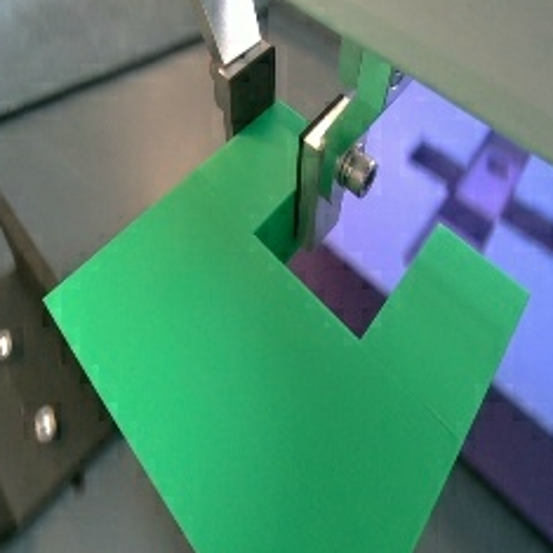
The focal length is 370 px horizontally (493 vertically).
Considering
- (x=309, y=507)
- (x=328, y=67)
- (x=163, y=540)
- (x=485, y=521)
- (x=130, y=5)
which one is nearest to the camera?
(x=309, y=507)

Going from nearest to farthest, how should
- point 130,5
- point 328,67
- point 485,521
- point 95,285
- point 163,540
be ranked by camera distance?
point 95,285
point 163,540
point 485,521
point 130,5
point 328,67

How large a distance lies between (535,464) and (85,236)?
0.293 metres

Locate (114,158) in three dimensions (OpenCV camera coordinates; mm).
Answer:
(-143, -78, 315)

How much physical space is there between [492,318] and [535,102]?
0.204ft

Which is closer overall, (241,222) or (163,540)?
(241,222)

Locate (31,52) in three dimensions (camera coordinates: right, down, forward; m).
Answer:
(-0.233, -0.160, 0.334)

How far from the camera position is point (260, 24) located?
50.2 cm

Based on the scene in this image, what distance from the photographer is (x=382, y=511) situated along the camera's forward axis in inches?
3.32

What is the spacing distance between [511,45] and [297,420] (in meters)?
0.072

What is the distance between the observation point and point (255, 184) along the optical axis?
12.6 cm

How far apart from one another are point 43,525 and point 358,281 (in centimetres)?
18.3

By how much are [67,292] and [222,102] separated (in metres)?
0.071

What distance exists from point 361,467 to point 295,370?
0.024 m

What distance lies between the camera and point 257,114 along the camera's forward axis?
0.464 feet

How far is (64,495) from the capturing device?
177 millimetres

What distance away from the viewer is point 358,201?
237mm

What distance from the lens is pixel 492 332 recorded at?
0.106 meters

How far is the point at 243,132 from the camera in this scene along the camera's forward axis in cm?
13.9

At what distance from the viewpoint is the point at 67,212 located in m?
0.275

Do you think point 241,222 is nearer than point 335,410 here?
No

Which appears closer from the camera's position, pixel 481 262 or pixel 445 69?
pixel 445 69

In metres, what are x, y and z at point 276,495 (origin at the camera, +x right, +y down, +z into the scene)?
(0.000, 0.038, 0.085)
